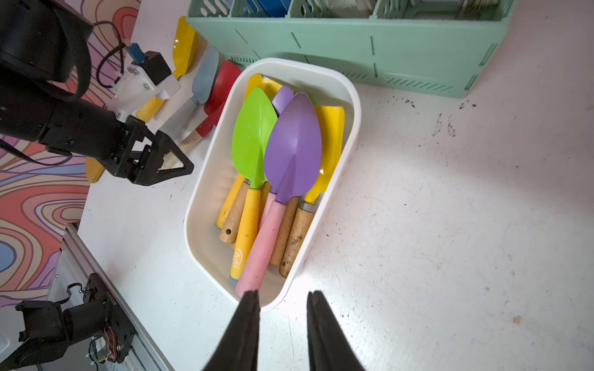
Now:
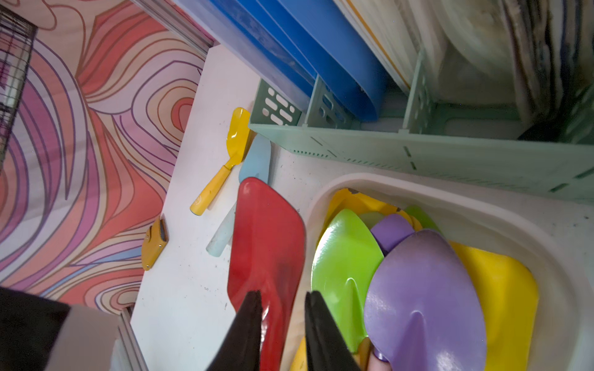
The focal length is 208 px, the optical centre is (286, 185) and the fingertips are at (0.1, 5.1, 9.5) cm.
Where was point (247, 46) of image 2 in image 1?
out of view
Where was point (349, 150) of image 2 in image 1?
[264, 45]
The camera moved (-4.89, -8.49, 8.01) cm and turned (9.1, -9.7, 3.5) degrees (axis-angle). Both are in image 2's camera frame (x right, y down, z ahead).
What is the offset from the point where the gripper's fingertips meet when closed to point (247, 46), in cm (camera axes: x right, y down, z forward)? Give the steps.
In image 1: out of view, so can't triangulate
Depth by eye: about 16.9 cm
Right of the camera: about -3.2 cm
Down from the camera: about -10.5 cm
From the fingertips = (right, down, depth) - fingertips = (-3.2, -10.5, 16.9) - (0.1, 5.1, 9.5) = (-3.3, -15.6, 7.4) cm
Would closing now pinch that exact spot? no
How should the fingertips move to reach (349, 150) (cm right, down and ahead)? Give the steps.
In image 1: (264, 45)
Lens distortion: small, but non-square pixels can throw off triangulation
Depth by eye: about 20.1 cm
Right of the camera: about 6.1 cm
Down from the camera: about -3.1 cm
From the fingertips = (right, down, depth) - fingertips = (6.1, -3.1, 20.1) - (0.1, 5.1, 9.5) = (6.0, -8.2, 10.6) cm
Would closing now pinch that exact spot? no
